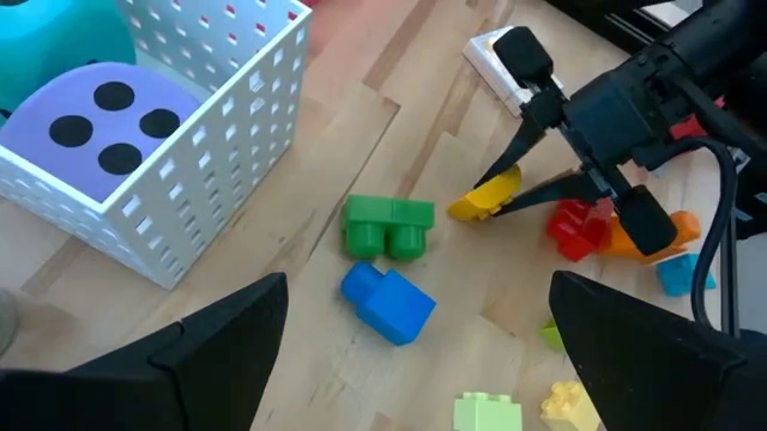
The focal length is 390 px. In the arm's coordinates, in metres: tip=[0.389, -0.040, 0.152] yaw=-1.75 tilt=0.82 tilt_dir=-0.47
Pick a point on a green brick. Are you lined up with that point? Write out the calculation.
Green brick: pixel (390, 226)
Where the gripper would land if it went straight down: (328, 348)
Error right in the image ≈ 0.034 m
Error up in the image ≈ 0.079 m
Image right, in the arm's axes = (cos(yaw), sin(yaw)) = (cos(-1.75), sin(-1.75)) = (-0.178, -0.984)
Image up, in the arm's axes = (-sin(yaw), cos(yaw)) = (0.984, -0.178)
Move = error right × image right + error up × image up = 0.034 × (-0.178, -0.984) + 0.079 × (0.984, -0.178) = (0.072, -0.048) m
New position = tip + move = (0.389, -0.040) + (0.072, -0.048) = (0.461, -0.088) m
Length of the move = √(0.072² + (-0.048)²) = 0.087 m
Lined up (within 0.02 m)? 0.087 ≥ 0.02, so no
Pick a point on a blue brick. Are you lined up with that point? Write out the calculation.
Blue brick: pixel (386, 302)
Where the gripper would land if it went straight down: (328, 348)
Error right in the image ≈ 0.030 m
Error up in the image ≈ 0.025 m
Image right, in the arm's axes = (cos(yaw), sin(yaw)) = (cos(-1.75), sin(-1.75)) = (-0.178, -0.984)
Image up, in the arm's axes = (-sin(yaw), cos(yaw)) = (0.984, -0.178)
Move = error right × image right + error up × image up = 0.030 × (-0.178, -0.984) + 0.025 × (0.984, -0.178) = (0.019, -0.034) m
New position = tip + move = (0.389, -0.040) + (0.019, -0.034) = (0.408, -0.074) m
Length of the move = √(0.019² + (-0.034)²) = 0.039 m
Lined up (within 0.02 m)? 0.039 ≥ 0.02, so no
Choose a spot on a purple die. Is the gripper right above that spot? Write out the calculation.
Purple die: pixel (101, 114)
Where the gripper would land if it went straight down: (328, 348)
Error right in the image ≈ -0.130 m
Error up in the image ≈ 0.094 m
Image right, in the arm's axes = (cos(yaw), sin(yaw)) = (cos(-1.75), sin(-1.75)) = (-0.178, -0.984)
Image up, in the arm's axes = (-sin(yaw), cos(yaw)) = (0.984, -0.178)
Move = error right × image right + error up × image up = -0.130 × (-0.178, -0.984) + 0.094 × (0.984, -0.178) = (0.116, 0.111) m
New position = tip + move = (0.389, -0.040) + (0.116, 0.111) = (0.505, 0.071) m
Length of the move = √(0.116² + 0.111²) = 0.161 m
Lined up (within 0.02 m)? 0.161 ≥ 0.02, so no
